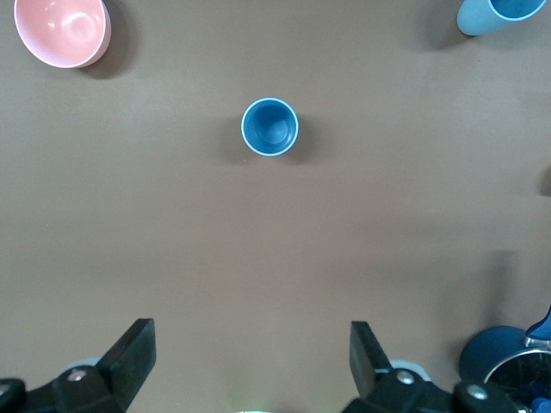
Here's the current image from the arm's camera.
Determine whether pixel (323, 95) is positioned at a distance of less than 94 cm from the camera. yes
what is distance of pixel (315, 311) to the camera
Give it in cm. 62.9 cm.
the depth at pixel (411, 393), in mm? It's 97 mm away.
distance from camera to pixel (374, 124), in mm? Estimated at 556 mm.
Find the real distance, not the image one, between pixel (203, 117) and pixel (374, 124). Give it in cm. I'd say 28.8 cm.
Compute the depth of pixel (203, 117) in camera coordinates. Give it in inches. The camera is 22.1 in from pixel (203, 117).
